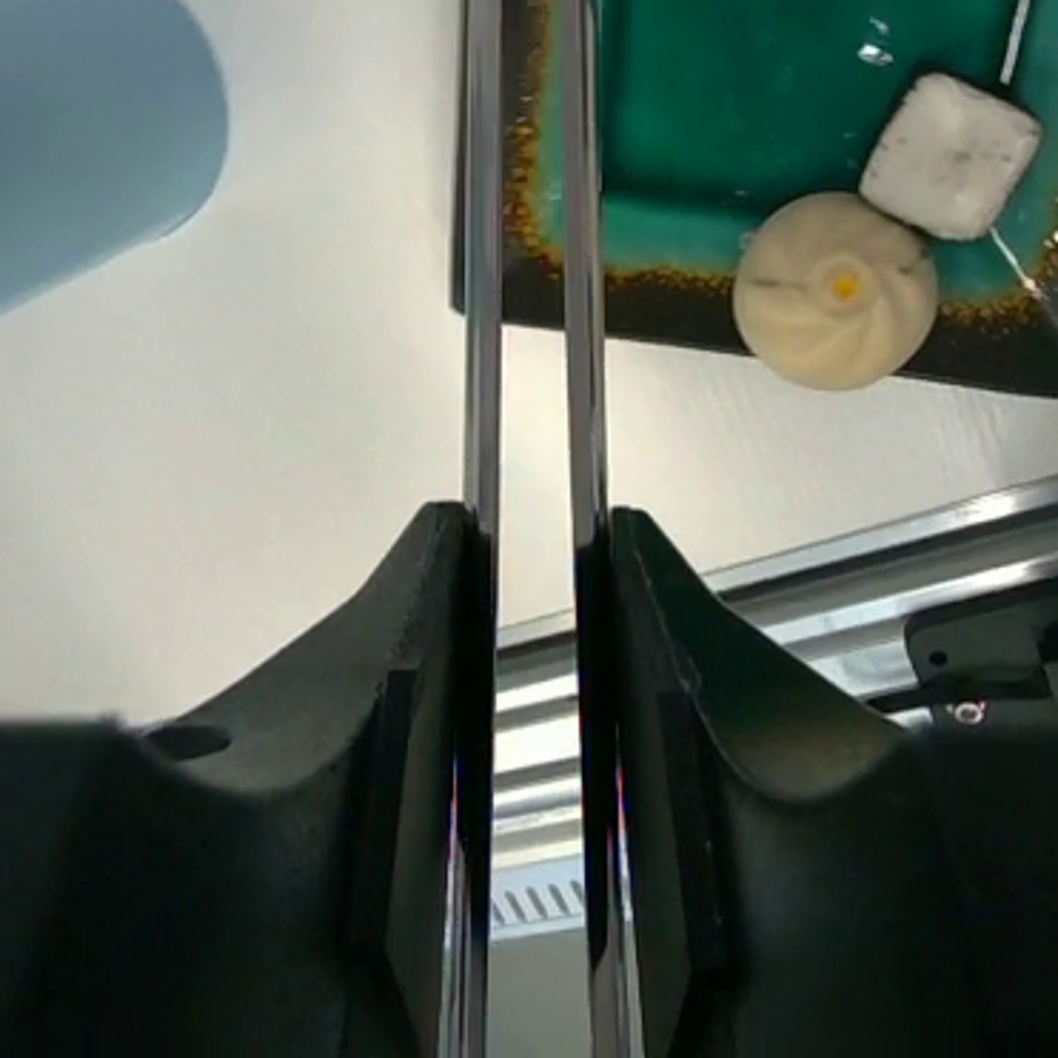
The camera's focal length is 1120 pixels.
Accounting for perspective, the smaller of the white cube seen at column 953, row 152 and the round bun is the white cube.
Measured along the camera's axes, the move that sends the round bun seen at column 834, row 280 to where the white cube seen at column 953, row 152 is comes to 3.2 cm right, 3.5 cm up and 0.6 cm back.
